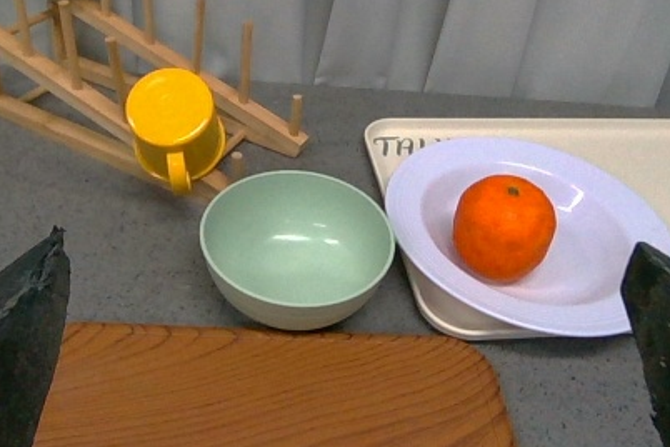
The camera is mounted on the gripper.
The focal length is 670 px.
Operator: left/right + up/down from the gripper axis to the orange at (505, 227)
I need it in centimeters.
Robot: 15.0 cm right, then 22.0 cm down.
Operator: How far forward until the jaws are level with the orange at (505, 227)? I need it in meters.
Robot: Approx. 0.295 m.
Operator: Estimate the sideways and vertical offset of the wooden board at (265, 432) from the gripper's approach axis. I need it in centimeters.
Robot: 1.8 cm left, then 26.8 cm down.
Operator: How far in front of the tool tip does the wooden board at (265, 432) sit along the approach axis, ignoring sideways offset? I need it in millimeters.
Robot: Approx. 167 mm.
